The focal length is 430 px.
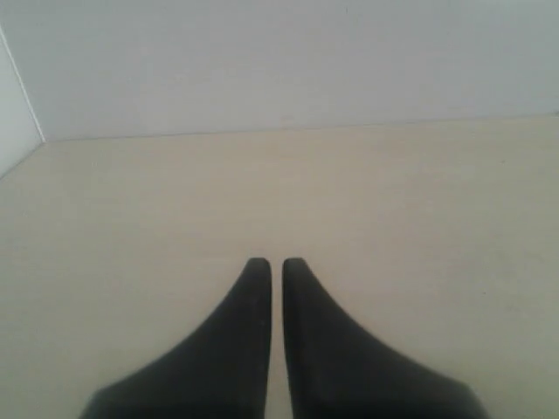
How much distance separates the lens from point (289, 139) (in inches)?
23.46

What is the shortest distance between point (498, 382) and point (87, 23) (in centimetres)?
55.6

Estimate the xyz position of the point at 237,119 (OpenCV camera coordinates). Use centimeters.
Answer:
(-5.7, -10.0, 60.3)

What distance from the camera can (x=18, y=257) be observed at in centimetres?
41.0

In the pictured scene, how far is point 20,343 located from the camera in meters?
0.323

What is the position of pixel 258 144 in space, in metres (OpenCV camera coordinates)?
(-0.026, -0.063, 0.589)

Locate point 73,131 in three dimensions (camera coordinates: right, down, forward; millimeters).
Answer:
(-290, -83, 615)

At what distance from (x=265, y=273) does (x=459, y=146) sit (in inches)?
19.89

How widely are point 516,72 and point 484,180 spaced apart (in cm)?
18.7

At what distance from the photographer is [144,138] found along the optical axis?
0.628 metres

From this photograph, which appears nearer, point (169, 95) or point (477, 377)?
point (477, 377)

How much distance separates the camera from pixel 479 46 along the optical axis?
546 millimetres

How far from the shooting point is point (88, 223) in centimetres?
45.3

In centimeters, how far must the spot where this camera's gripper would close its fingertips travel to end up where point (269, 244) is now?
28.3

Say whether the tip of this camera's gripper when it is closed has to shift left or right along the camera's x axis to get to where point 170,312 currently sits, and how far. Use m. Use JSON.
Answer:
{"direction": "left", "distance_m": 0.086}

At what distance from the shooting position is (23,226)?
1.493 ft

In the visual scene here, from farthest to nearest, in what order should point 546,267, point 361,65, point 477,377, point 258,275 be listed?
1. point 361,65
2. point 546,267
3. point 477,377
4. point 258,275

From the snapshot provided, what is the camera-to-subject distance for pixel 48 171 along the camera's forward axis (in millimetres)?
562

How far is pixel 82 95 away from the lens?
584 mm

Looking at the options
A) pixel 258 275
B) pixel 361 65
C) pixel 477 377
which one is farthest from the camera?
pixel 361 65

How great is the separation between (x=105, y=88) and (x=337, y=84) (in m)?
0.310

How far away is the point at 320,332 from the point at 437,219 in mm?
377

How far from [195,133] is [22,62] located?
0.233 metres

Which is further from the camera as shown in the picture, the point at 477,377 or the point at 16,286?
the point at 16,286

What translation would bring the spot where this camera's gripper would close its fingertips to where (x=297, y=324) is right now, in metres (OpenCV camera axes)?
(0.002, -0.007, -0.040)

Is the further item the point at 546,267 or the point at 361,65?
the point at 361,65

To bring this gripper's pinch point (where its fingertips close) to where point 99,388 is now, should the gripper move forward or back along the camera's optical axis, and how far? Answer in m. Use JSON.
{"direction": "forward", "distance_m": 0.166}
